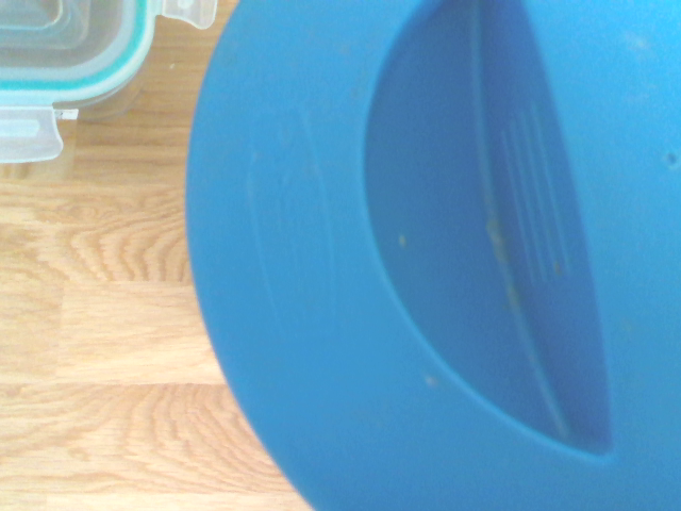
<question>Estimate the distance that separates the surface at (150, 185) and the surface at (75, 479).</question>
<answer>0.149 m.</answer>
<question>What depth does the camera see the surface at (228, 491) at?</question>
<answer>0.318 m.</answer>
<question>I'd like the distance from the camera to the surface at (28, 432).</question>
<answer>0.315 m.</answer>
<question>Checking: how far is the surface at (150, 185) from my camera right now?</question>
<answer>0.339 m.</answer>
